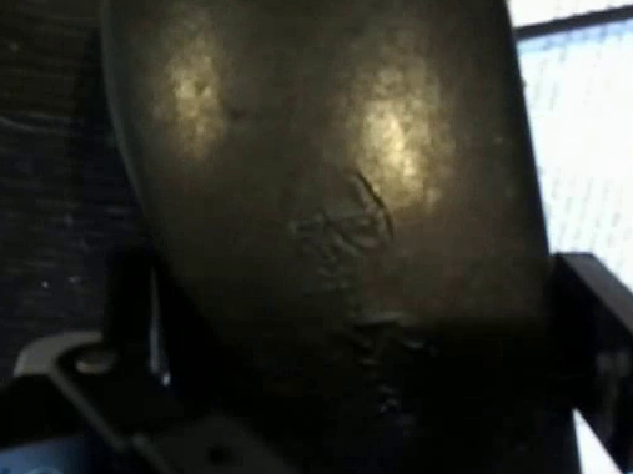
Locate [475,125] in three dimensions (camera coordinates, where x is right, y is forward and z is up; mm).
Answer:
(26, 155, 18)

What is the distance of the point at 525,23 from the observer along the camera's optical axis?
244mm

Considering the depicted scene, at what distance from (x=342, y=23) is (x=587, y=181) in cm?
12.8

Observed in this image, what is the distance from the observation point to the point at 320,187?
0.149m

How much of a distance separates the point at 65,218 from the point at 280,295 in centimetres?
11.6

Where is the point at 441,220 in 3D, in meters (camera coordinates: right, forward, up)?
(0.020, 0.153, 0.003)

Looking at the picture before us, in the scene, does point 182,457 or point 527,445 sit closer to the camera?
point 182,457

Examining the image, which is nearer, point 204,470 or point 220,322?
point 204,470

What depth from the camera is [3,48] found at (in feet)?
0.758

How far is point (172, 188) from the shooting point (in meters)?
0.146

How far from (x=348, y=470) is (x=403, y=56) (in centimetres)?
6.8

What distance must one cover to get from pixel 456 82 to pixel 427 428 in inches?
2.22

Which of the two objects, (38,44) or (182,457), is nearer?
(182,457)

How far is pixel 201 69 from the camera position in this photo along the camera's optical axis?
0.481 ft

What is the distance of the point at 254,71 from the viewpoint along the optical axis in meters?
0.148

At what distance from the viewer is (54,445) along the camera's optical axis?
111 millimetres

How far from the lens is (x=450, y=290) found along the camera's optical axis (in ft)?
0.501
